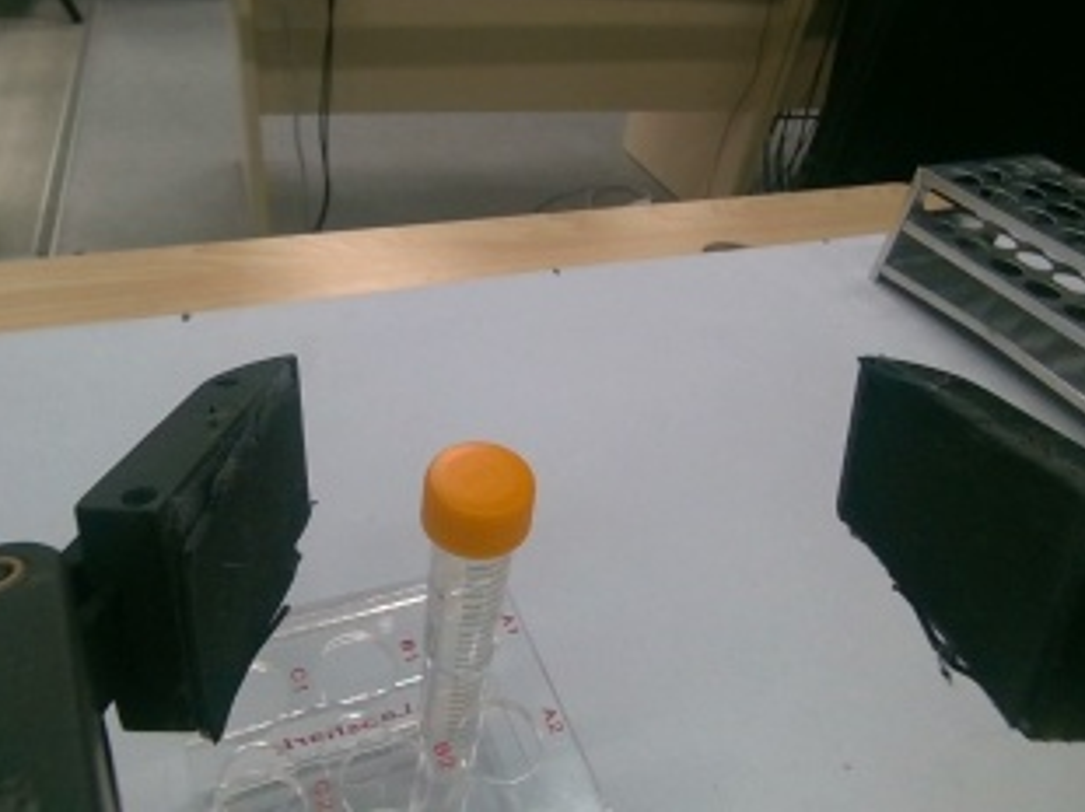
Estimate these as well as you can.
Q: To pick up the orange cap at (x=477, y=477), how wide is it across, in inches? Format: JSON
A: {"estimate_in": 0.8}
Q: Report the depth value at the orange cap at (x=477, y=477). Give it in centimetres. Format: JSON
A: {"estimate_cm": 14.1}
